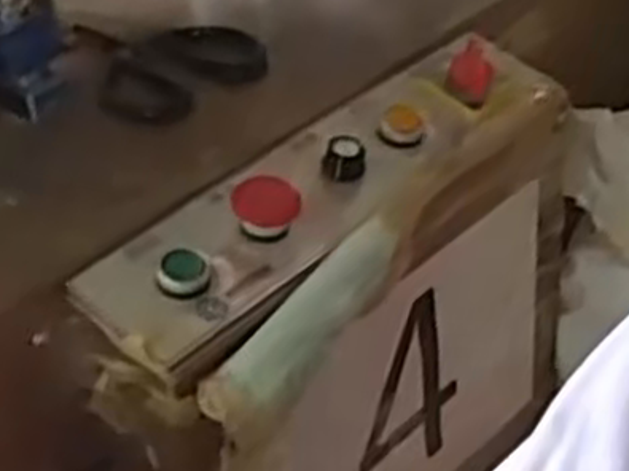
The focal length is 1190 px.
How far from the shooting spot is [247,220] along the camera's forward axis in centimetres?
65.9

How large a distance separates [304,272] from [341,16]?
1.011ft

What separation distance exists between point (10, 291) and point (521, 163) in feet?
1.095

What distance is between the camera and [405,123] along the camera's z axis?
2.408ft

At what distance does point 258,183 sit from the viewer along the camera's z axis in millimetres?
665

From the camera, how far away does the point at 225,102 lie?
759 mm

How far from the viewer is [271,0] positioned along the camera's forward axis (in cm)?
88.8

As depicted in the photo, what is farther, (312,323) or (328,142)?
(328,142)

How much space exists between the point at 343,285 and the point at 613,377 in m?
0.429

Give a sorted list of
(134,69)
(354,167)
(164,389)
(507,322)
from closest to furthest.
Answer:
(164,389) → (354,167) → (134,69) → (507,322)

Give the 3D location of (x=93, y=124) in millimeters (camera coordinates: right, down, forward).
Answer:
(-135, -67, 742)

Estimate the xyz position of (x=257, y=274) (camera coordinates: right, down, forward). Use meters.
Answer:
(-0.031, 0.021, 0.647)

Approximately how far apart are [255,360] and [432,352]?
202 millimetres

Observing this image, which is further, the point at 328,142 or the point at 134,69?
the point at 134,69

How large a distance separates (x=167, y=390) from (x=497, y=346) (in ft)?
1.150

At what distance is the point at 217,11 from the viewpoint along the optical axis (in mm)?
850

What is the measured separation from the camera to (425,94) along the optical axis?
0.753 meters

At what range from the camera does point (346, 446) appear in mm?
975

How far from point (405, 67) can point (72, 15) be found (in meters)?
0.251

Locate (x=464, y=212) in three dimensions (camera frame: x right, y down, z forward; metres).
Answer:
(0.094, -0.015, 0.749)

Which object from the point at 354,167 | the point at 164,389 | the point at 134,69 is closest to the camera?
the point at 164,389

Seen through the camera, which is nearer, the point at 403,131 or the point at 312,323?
the point at 312,323

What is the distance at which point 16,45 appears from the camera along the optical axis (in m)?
0.737
